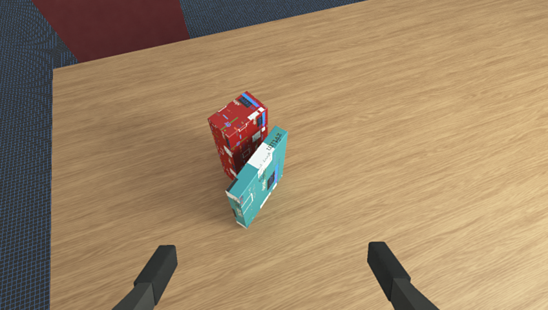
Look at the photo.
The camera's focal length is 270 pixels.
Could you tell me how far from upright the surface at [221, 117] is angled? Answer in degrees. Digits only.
90
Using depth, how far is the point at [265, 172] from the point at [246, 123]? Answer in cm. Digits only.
8
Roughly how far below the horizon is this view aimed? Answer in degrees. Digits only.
61
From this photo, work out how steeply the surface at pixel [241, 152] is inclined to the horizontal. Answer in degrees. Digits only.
90
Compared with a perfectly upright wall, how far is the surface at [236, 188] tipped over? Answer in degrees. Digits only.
90
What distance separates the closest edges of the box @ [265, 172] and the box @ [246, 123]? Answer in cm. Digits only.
2
